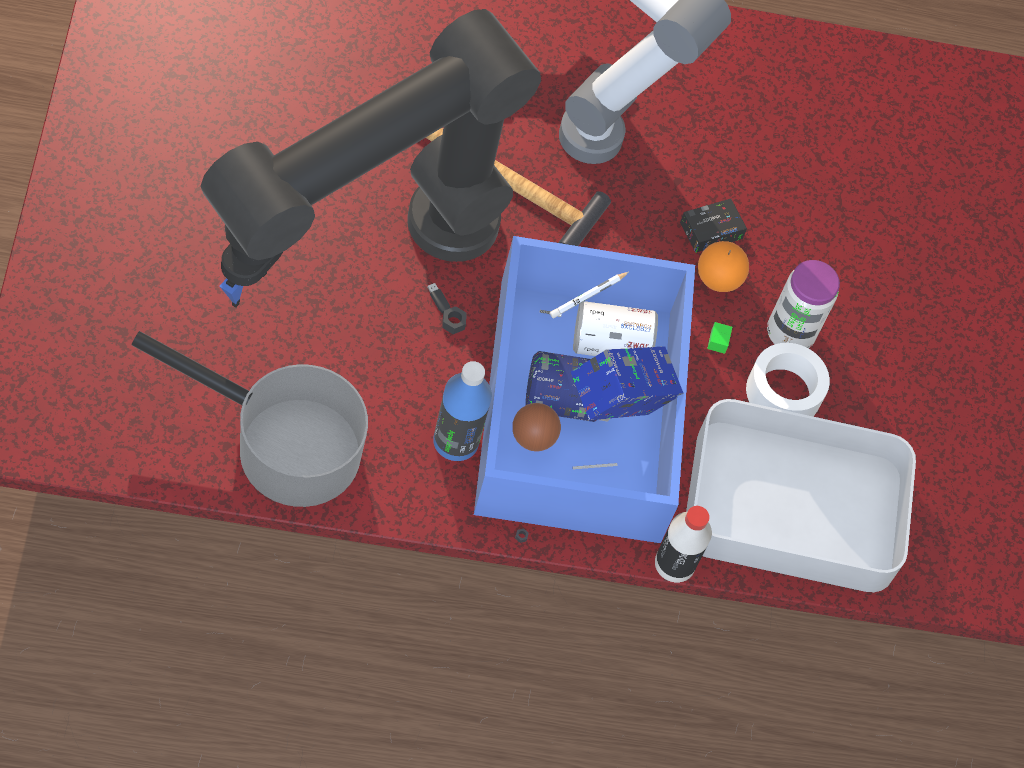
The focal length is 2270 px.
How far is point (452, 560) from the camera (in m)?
3.723
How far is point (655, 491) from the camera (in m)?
3.151
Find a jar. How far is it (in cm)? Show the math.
Location: (804, 304)
Edge pixels: (781, 294), (827, 316)
Size in the image = sqrt((827 - 781)^2 + (316 - 294)^2) = 51 px
True size ≈ 7.2 cm
Distance from the camera = focal length * true size / size in the image = 2270 * 7.2 / 51 = 320.5 cm
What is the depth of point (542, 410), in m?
3.093
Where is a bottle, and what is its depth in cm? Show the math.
Location: (684, 545)
Edge pixels: (666, 534), (703, 552)
Size in the image = sqrt((703 - 666)^2 + (552 - 534)^2) = 41 px
True size ≈ 5.4 cm
Distance from the camera = focal length * true size / size in the image = 2270 * 5.4 / 41 = 299.0 cm
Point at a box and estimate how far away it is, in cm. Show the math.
Location: (713, 224)
Edge pixels: (686, 233), (740, 217)
Size in the image = sqrt((740 - 686)^2 + (233 - 217)^2) = 56 px
True size ≈ 8.5 cm
Distance from the camera = focal length * true size / size in the image = 2270 * 8.5 / 56 = 344.6 cm
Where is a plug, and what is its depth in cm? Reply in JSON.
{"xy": [438, 298], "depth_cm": 324.6}
